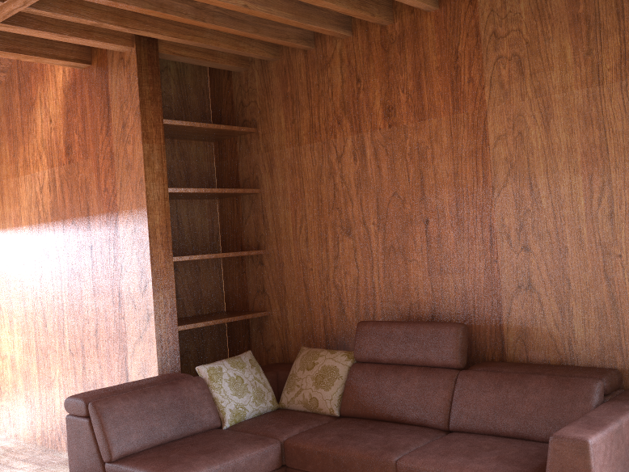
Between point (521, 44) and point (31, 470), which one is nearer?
point (521, 44)

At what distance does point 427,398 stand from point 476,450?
48 cm

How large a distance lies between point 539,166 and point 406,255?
855 mm

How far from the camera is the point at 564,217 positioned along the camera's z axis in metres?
3.15

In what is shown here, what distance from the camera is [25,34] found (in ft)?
11.5

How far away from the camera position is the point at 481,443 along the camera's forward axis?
114 inches

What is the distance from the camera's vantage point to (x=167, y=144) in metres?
4.46

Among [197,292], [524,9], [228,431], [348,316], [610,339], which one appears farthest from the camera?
[197,292]

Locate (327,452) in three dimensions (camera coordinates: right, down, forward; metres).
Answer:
(0.05, 0.93, 3.09)

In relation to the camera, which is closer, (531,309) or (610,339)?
(610,339)

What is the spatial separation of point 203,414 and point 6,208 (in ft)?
7.72

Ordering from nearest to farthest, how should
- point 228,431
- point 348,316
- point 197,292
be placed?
point 228,431, point 348,316, point 197,292

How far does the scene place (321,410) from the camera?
361 centimetres

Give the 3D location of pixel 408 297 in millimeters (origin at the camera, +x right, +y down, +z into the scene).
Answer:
(492, 318, 3733)

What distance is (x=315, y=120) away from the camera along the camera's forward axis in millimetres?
4119

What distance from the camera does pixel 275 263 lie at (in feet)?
14.4

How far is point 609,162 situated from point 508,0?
90cm

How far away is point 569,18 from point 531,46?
7.9 inches

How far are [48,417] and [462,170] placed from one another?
3055mm

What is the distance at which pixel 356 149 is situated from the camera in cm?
392

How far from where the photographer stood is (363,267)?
155 inches

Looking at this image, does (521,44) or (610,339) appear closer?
(610,339)

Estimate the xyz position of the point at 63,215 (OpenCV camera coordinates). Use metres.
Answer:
(-1.53, -0.13, 4.40)
